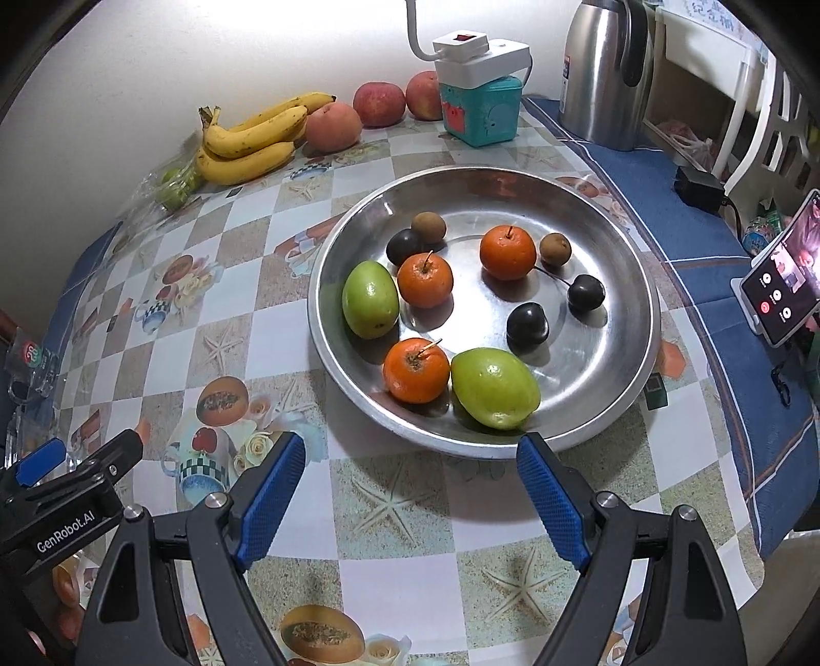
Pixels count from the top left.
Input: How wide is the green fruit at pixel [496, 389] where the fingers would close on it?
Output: 1.9 inches
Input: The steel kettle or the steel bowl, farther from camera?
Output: the steel kettle
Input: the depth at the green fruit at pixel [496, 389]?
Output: 5.8 inches
